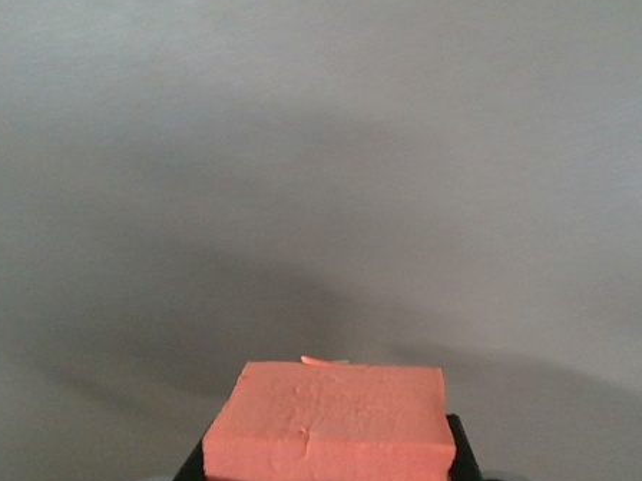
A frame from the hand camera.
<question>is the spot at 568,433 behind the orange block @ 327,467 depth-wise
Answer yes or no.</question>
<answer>yes</answer>
